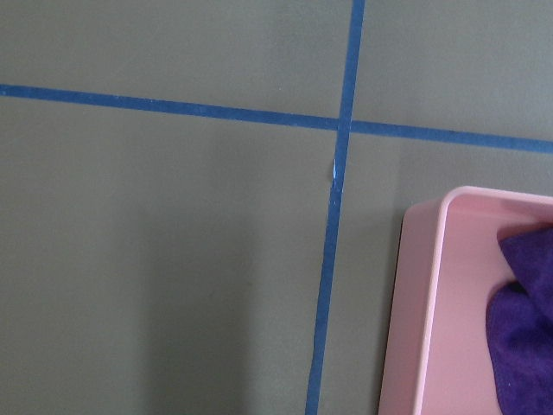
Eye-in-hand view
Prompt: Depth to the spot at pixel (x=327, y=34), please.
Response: about 33.2cm

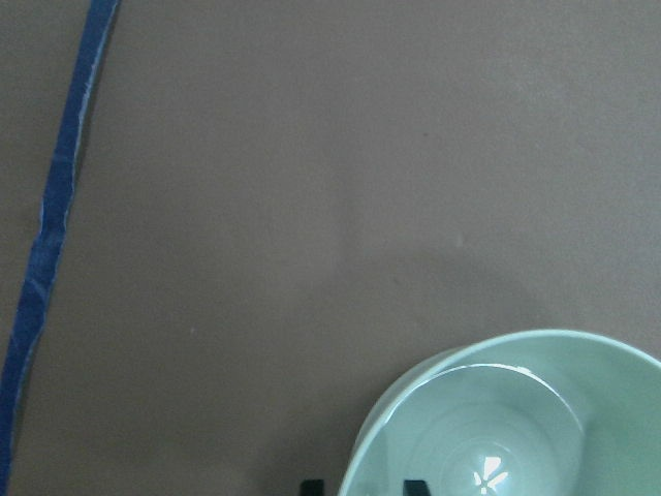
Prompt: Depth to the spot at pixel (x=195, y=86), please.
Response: about 17.0cm

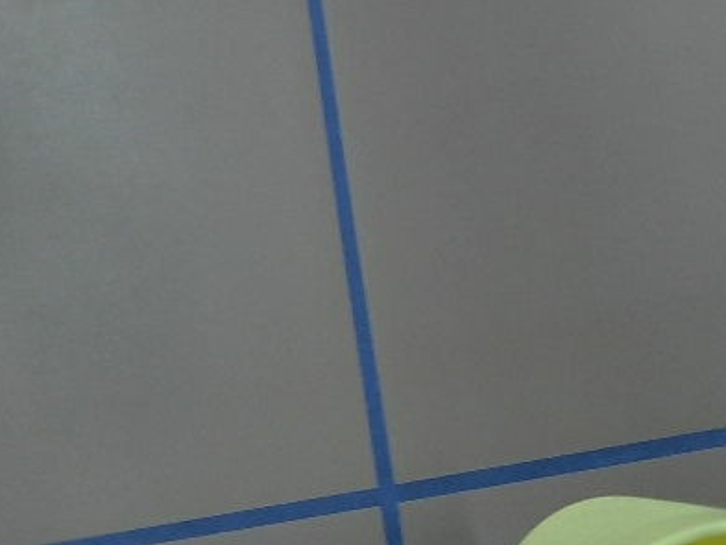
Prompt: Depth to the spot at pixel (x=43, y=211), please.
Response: about 58.9cm

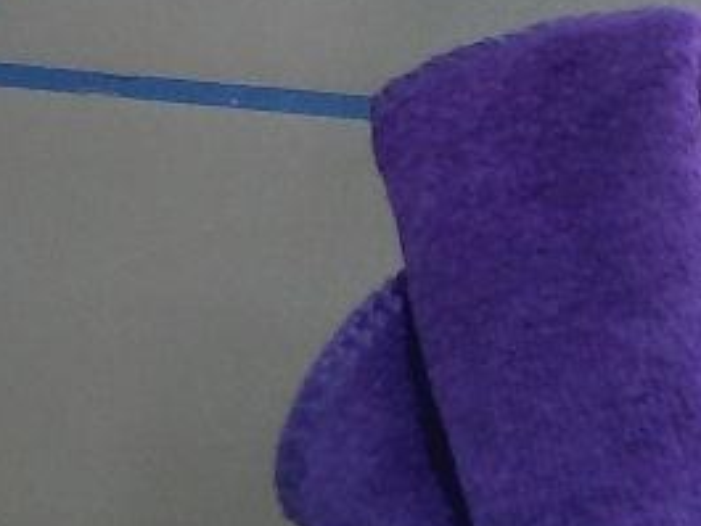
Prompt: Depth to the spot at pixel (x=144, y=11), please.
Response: about 50.0cm

